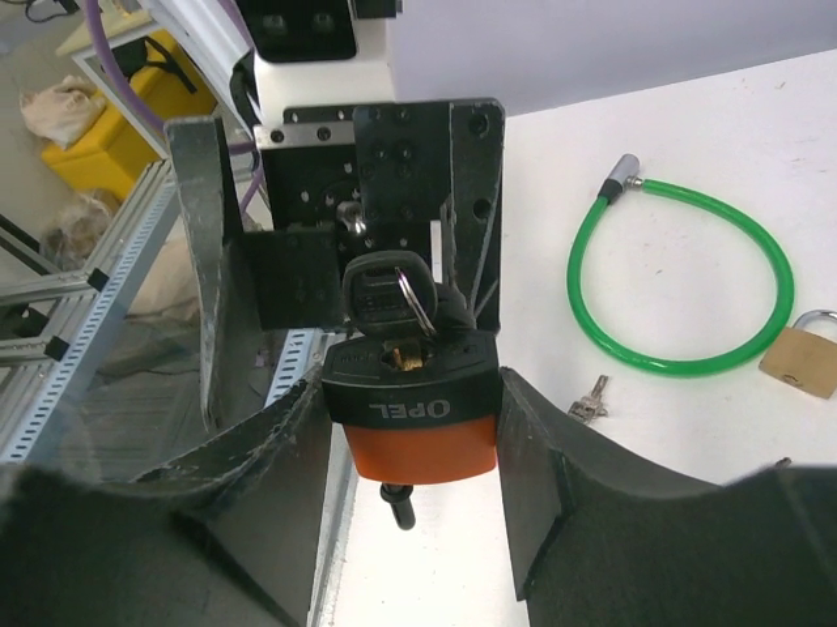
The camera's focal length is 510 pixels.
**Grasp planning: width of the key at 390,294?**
0.022 metres

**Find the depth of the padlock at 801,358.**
0.377 metres

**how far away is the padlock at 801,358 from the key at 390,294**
0.390 metres

